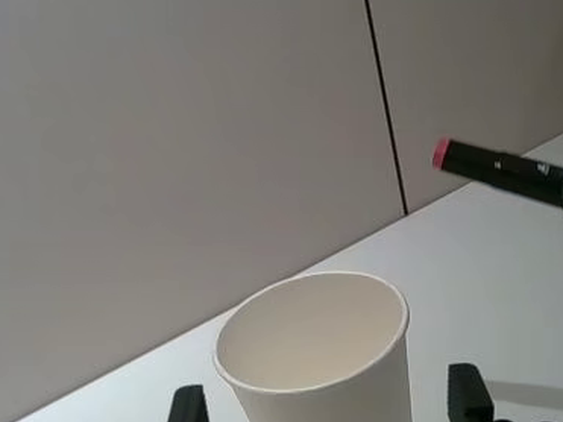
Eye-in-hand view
Judging by eye, the cup at (316, 359) is 12.0 inches from the camera.
The estimated depth of the spot at (454, 283) from the camera is 18.2 inches.
Relative to the camera, the spot at (490, 233) sits at a depth of 20.5 inches.
The depth of the spot at (480, 169) is 10.2 inches.
The z-distance from the camera to the spot at (393, 398) is 9.8 inches.
The spot at (378, 88) is at a depth of 21.2 inches.
